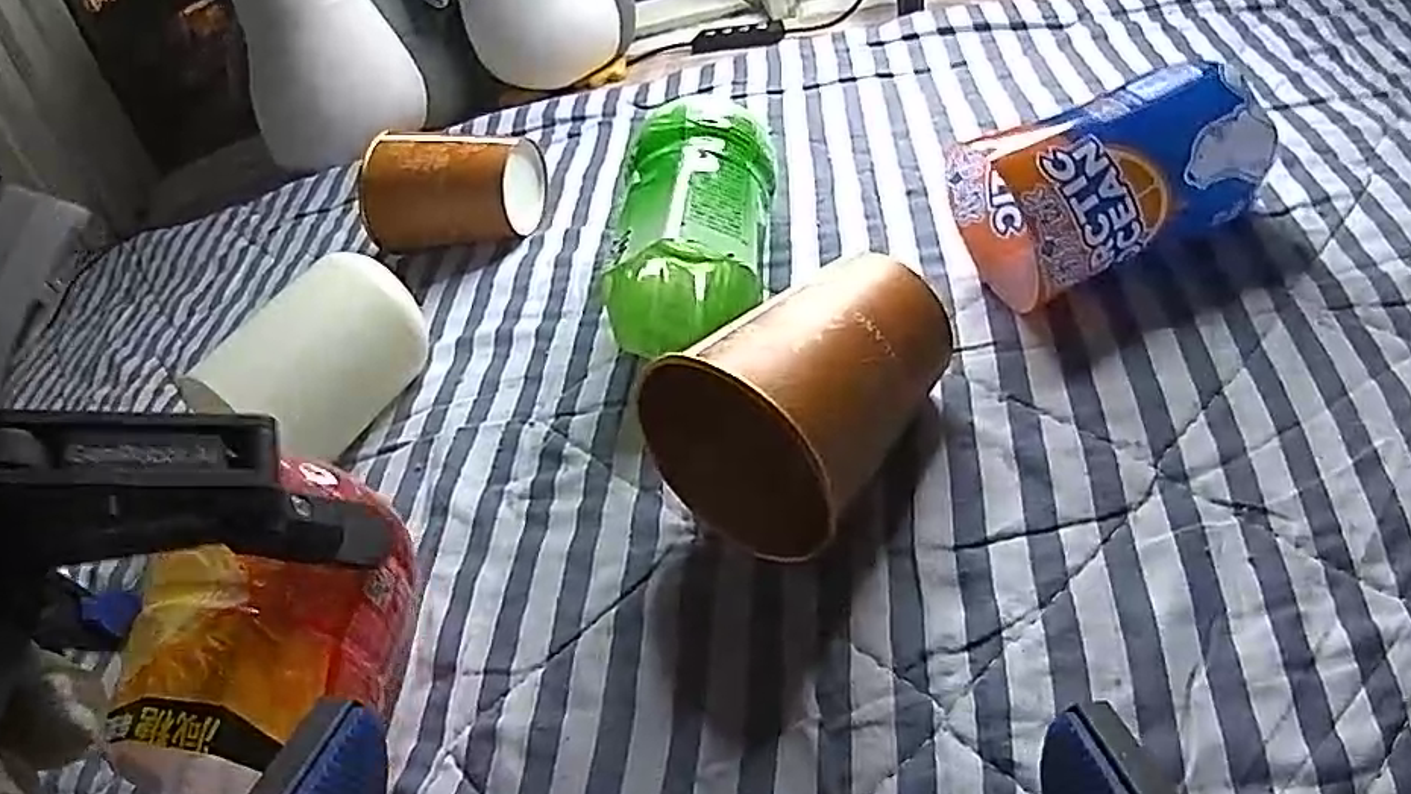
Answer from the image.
1. Was the camera aimed too far left to have the white cup near (329, 349) centred? Return JSON.
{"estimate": "no"}
2. Does the brown cup near (794, 383) fail to be nearer the camera than the white cup near (329, 349)? Return JSON.
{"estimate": "no"}
3. If the picture were mirrored vertically, on which side of the white cup near (329, 349) would the brown cup near (794, 383) show up, right or left? Return JSON.
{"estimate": "right"}
